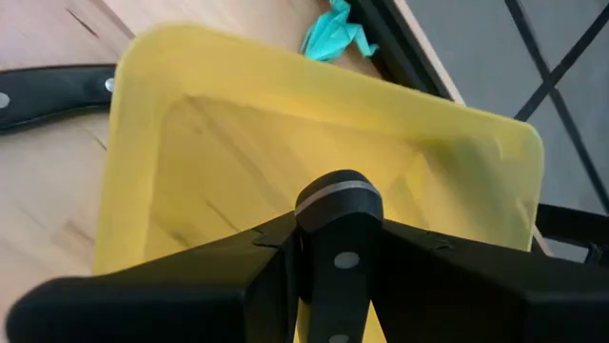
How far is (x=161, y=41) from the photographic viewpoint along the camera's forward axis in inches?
3.67

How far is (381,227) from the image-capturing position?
84mm

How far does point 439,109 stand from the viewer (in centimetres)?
13.7

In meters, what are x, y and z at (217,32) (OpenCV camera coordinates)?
(-0.026, -0.042, 0.092)

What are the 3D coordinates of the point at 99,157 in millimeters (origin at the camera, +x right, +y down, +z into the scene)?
(-95, -7, 141)

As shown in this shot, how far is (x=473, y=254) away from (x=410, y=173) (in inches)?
5.98

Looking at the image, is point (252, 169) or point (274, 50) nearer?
point (274, 50)

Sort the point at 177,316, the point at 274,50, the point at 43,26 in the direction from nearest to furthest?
the point at 177,316
the point at 274,50
the point at 43,26

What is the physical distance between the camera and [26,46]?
0.129 m

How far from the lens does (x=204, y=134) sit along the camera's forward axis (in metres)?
0.157

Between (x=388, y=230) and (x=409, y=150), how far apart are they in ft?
0.431

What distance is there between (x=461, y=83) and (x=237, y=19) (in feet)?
4.656

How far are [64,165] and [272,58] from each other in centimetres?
10.8

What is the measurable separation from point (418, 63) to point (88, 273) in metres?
0.208

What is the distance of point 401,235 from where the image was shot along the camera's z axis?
7.7 centimetres

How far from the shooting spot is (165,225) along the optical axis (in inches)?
5.99

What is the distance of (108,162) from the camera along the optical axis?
8.9 centimetres

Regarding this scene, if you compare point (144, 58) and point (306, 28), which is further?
point (306, 28)

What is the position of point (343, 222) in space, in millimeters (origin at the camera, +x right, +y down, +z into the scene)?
(10, 13, 80)

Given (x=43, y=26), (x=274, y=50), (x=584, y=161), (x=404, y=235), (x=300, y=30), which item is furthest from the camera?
(x=584, y=161)

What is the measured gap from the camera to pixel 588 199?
176.5 centimetres

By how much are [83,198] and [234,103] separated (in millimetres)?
83

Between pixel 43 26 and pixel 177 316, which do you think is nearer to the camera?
pixel 177 316
